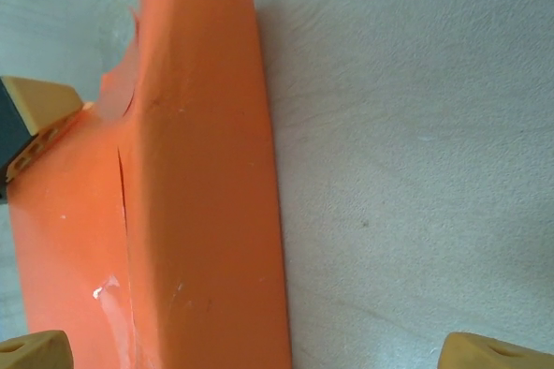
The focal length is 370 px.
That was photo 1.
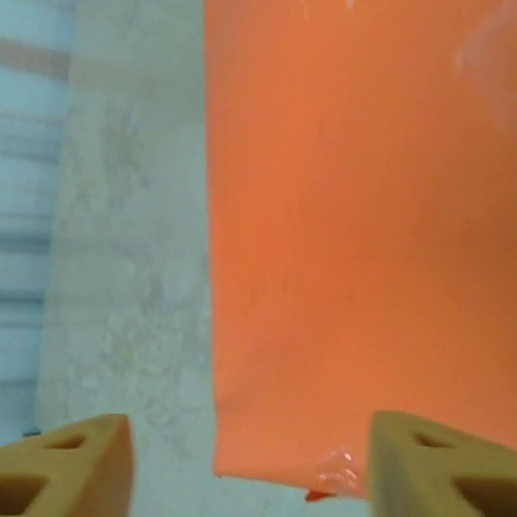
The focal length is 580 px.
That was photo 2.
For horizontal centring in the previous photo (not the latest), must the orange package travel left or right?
right
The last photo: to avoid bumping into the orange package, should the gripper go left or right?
left
